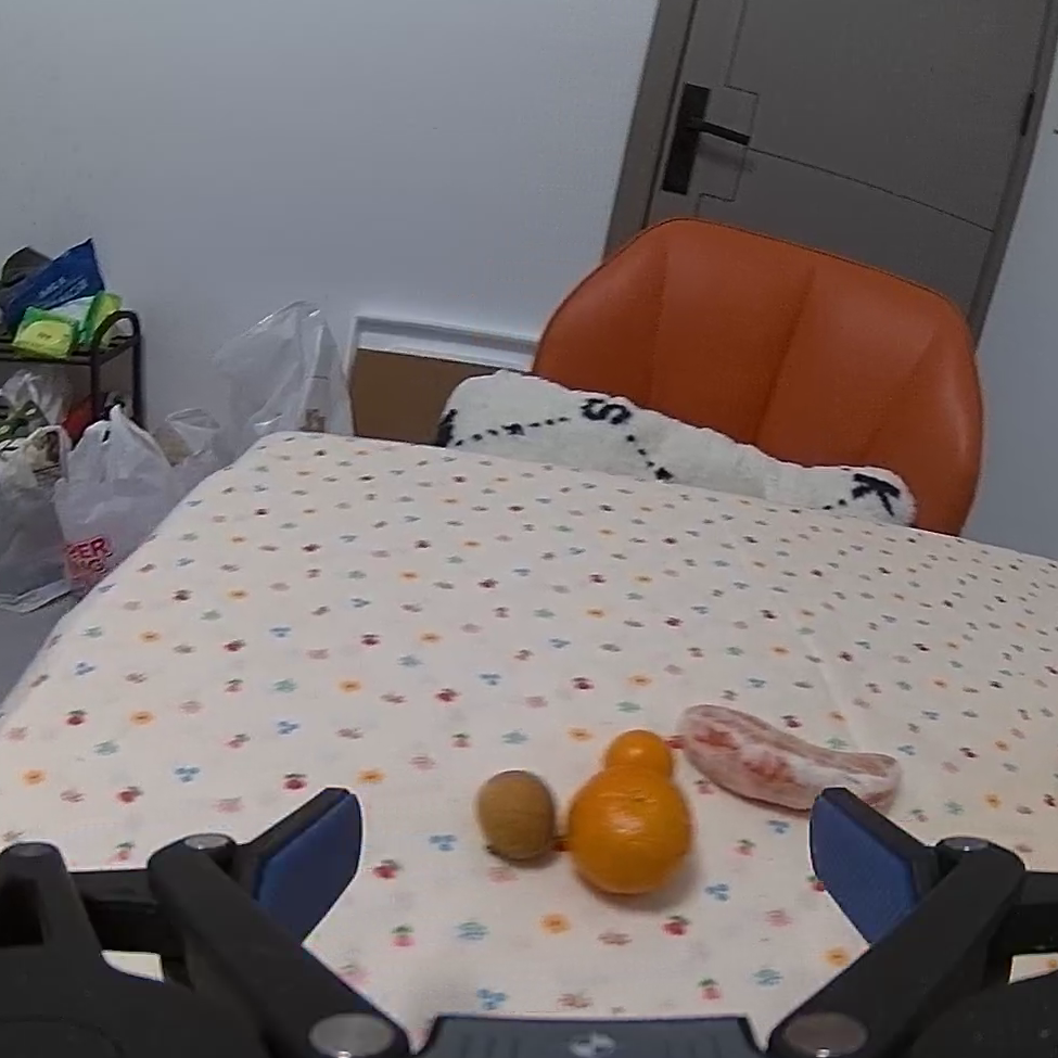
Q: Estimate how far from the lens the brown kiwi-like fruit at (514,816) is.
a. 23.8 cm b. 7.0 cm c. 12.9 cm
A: a
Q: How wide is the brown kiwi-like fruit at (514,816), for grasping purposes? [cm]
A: 2.4 cm.
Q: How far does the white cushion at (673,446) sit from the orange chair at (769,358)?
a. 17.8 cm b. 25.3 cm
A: a
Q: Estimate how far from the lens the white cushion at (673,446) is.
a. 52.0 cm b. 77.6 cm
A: b
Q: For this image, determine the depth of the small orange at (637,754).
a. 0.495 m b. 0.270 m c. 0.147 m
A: b
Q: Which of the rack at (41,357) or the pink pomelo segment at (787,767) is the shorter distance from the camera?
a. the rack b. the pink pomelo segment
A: b
